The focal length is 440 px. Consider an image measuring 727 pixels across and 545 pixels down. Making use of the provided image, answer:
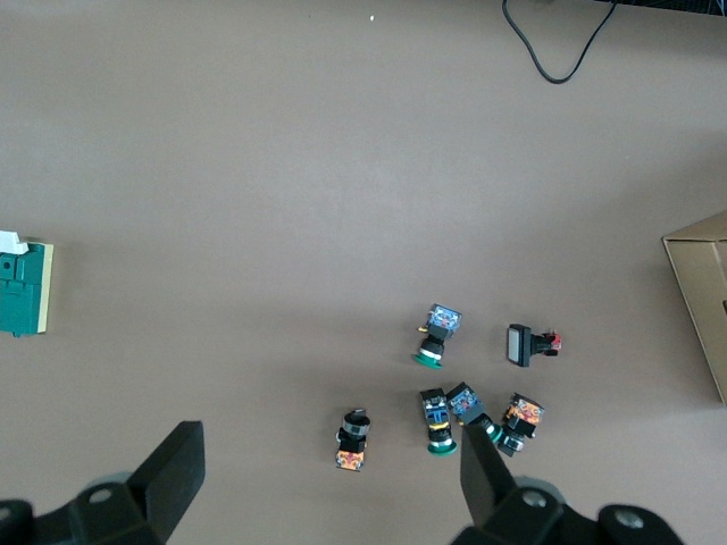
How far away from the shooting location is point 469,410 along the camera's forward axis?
557 mm

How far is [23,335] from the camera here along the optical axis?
593 mm

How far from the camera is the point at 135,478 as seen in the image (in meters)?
0.115

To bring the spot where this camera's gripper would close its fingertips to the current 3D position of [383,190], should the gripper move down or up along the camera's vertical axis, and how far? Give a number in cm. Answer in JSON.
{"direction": "up", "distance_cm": 16.9}

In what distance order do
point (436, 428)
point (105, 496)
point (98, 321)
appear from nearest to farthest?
1. point (105, 496)
2. point (436, 428)
3. point (98, 321)

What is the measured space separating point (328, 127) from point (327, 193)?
85 mm

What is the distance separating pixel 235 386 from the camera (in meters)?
0.593

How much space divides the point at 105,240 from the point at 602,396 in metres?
0.697

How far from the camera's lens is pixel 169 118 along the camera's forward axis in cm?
57.0

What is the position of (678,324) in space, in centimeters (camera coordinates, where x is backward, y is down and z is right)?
(-57.4, 6.6, 41.2)

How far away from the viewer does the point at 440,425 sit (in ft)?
1.807

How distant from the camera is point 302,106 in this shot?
0.566m

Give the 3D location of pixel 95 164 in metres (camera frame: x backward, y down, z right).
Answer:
(-0.576, -0.146, -0.357)

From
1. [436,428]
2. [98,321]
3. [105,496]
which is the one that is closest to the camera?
[105,496]

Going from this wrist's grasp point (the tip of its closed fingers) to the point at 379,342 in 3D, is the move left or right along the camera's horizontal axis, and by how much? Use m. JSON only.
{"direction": "right", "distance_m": 0.029}

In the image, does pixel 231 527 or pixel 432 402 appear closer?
pixel 432 402

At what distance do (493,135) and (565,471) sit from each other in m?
0.459

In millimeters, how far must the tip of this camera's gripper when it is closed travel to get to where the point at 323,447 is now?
469

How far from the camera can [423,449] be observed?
0.593 metres

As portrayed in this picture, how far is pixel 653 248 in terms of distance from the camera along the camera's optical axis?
567mm

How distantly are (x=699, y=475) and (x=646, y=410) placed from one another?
0.115m

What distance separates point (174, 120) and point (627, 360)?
67.5cm

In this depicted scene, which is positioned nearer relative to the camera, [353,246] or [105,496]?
[105,496]

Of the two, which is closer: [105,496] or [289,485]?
[105,496]

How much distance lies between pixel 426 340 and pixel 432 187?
7.75 inches

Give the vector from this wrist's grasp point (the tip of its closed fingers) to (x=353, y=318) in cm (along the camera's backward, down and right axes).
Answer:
(-41.9, -0.1, -0.6)

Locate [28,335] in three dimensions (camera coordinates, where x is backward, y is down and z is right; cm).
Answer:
(-59.3, 8.3, -46.0)
